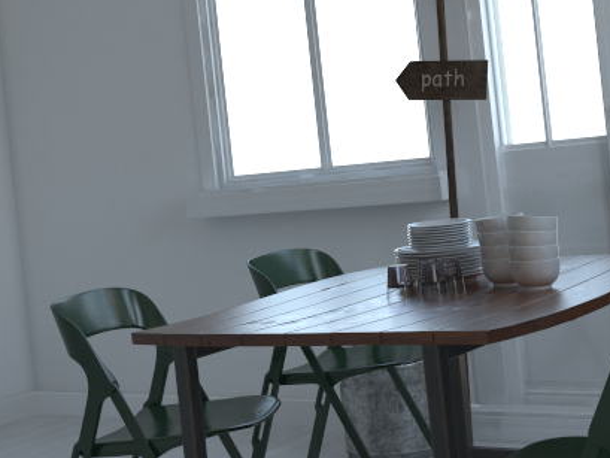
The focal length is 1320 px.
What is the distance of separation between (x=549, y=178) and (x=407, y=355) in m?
1.39

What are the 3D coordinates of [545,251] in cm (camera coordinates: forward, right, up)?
(377, 67, -6)

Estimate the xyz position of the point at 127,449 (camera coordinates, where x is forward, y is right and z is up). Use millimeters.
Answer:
(3973, -532, -658)

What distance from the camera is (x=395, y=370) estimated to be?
5.37 meters

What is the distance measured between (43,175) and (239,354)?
1650 millimetres

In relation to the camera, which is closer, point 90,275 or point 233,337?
point 233,337

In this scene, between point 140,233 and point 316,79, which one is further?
point 140,233

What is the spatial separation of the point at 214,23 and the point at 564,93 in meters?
1.96

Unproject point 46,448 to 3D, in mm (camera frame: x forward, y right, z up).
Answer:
(6798, -1325, -1122)

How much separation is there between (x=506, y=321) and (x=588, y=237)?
2.78m

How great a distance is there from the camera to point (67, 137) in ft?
24.5

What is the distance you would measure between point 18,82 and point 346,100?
221cm

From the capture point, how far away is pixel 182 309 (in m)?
7.14

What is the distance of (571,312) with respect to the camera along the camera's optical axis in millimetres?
3393

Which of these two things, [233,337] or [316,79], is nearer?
[233,337]

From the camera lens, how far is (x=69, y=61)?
7.41 m

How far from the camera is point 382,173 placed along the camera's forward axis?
21.0ft

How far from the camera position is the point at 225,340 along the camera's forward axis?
3.46 m

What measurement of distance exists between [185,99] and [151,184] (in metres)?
0.53

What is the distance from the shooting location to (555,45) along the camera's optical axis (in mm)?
5889

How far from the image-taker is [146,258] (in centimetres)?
725

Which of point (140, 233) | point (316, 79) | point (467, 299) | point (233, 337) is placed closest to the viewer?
point (233, 337)

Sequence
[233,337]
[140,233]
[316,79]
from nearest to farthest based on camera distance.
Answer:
[233,337] → [316,79] → [140,233]
